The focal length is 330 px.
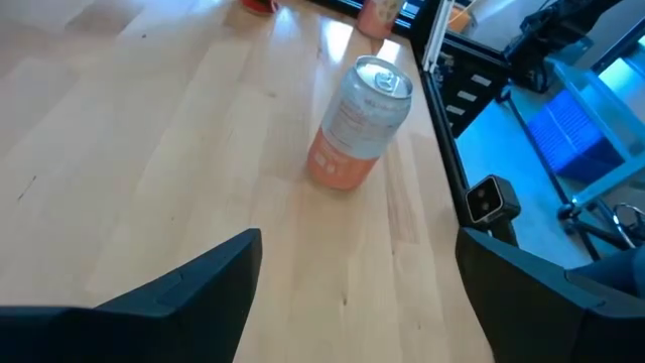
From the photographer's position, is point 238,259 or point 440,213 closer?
point 238,259

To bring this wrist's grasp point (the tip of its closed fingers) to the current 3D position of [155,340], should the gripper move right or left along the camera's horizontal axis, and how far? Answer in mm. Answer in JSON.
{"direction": "left", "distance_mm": 38}

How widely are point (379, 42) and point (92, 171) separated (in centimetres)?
50.1

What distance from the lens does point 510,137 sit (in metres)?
2.393

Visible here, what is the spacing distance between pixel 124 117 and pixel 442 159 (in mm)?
382

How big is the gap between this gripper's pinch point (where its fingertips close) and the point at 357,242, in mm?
203

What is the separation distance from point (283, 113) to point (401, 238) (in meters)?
0.195

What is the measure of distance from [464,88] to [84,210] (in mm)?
721

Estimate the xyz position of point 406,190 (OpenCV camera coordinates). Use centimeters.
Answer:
(9.4, 0.6, 37.7)

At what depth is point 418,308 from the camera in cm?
28.9

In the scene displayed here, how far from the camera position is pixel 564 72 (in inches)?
98.56

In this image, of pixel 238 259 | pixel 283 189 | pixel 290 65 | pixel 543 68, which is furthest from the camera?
pixel 543 68

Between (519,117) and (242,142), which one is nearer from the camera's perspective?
(242,142)

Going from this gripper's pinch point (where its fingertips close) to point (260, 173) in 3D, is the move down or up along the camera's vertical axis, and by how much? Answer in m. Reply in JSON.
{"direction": "up", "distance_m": 0.030}

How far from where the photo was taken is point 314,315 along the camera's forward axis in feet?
0.831

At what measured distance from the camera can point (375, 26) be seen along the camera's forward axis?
0.575m

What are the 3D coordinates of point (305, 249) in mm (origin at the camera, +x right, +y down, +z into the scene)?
(-17, 56, 285)

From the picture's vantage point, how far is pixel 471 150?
2.079m

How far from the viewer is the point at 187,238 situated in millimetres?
256

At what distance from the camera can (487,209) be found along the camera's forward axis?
0.349m

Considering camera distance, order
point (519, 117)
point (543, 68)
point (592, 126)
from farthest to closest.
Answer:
point (519, 117), point (592, 126), point (543, 68)

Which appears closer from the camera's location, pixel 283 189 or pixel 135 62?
pixel 283 189

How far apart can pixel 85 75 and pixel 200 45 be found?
13.7cm

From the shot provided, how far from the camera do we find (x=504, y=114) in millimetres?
2600

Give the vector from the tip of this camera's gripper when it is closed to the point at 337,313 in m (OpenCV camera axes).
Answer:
(-0.001, 0.083, 0.151)

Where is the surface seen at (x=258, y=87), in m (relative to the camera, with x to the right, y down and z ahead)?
(-0.082, -0.119, 0.397)
